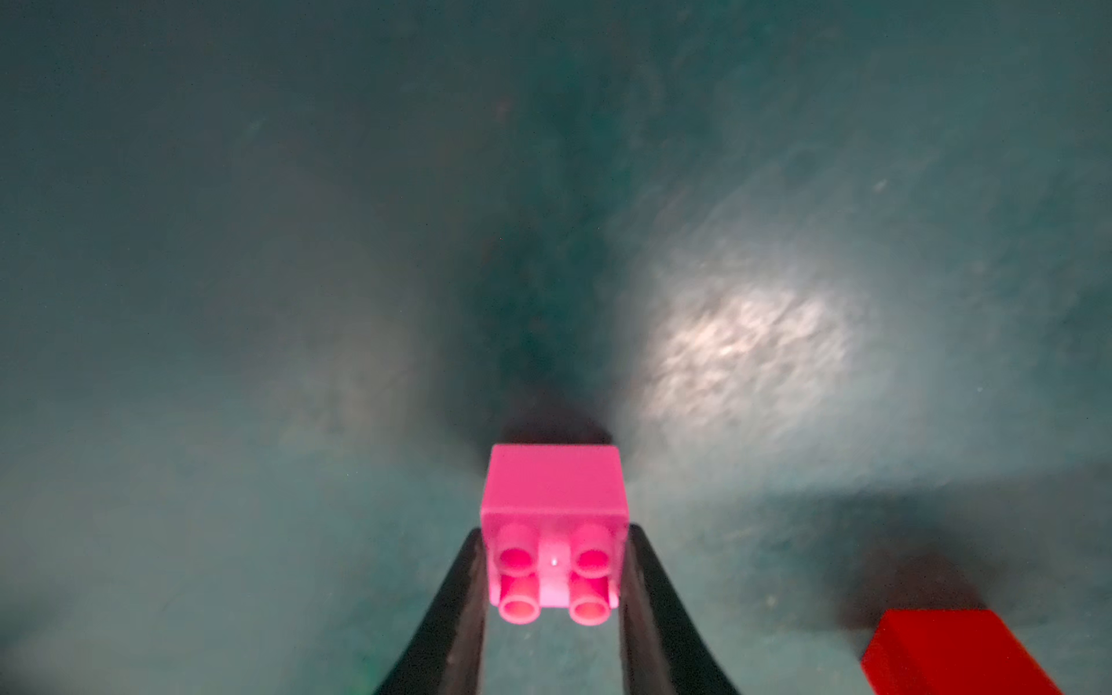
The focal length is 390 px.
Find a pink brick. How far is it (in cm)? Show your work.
Position in the image: (553, 515)
Endpoints: (554, 606), (555, 445)
Size in pixels = sqrt((555 - 554)^2 + (606 - 445)^2) = 161 px
Actual size ≈ 3.7 cm
Depth = focal length * actual size / size in pixels = 390 * 3.7 / 161 = 9.0 cm
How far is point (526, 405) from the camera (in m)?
0.096
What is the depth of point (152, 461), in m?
0.114
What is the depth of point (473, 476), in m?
0.108
